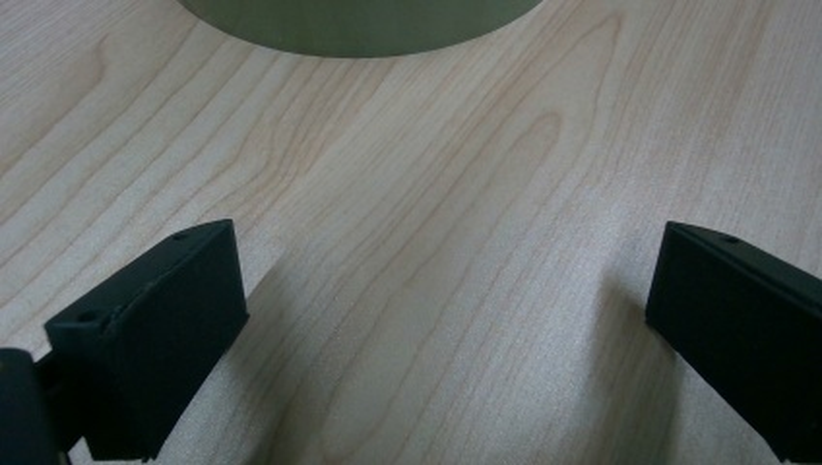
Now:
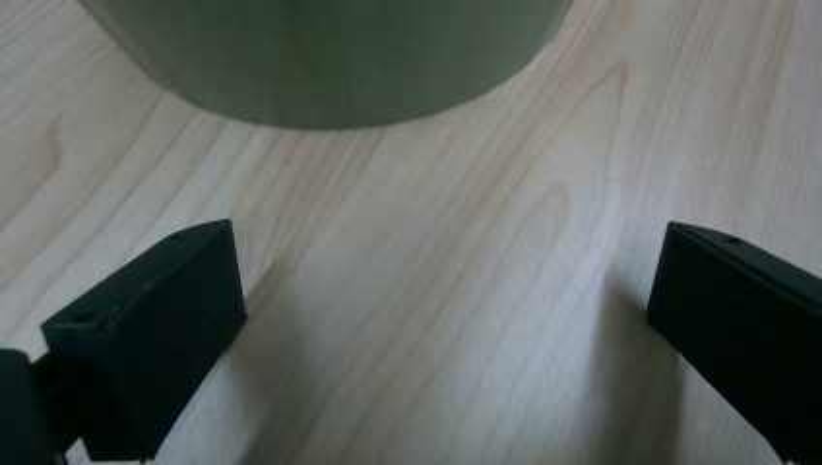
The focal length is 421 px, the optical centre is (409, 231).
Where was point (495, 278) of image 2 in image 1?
[488, 184]
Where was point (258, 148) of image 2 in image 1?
[282, 68]
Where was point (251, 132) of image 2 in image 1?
[275, 56]
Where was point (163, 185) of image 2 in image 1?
[195, 96]
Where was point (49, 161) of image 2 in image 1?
[95, 73]
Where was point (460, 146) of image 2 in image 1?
[464, 75]
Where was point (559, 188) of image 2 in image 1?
[552, 114]
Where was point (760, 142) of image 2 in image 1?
[743, 83]
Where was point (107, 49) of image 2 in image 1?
out of view
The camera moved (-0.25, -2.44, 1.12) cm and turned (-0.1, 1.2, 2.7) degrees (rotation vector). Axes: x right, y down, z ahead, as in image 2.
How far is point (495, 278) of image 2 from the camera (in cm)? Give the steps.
Same point in image 1: (488, 184)
Lens distortion: small
Without the rotation = (488, 184) rotated by (0.1, -1.2, -2.7) degrees = (477, 180)
Parallax in y = 180 − 278 = -98 px
Pixels from centre = 180 − 231 = -51 px
Depth = (focal length × move down − pixels from centre × move ahead) ÷ parallax = (421 × (-2.44) − (-51) × 1.12) ÷ (-98) = (-1027.24 − (-57.12)) ÷ (-98) = -970.12 ÷ (-98) = 9.9 cm
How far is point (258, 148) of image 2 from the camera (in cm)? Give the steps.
Same point in image 1: (282, 68)
Lens distortion: small
Without the rotation = (282, 68) rotated by (0.1, -1.2, -2.7) degrees = (265, 72)
Parallax in y = 72 − 148 = -76 px
Pixels from centre = 72 − 231 = -159 px
Depth = (focal length × move down − pixels from centre × move ahead) ÷ parallax = (421 × (-2.44) − (-159) × 1.12) ÷ (-76) = (-1027.24 − (-178.08)) ÷ (-76) = -849.16 ÷ (-76) = 11.2 cm
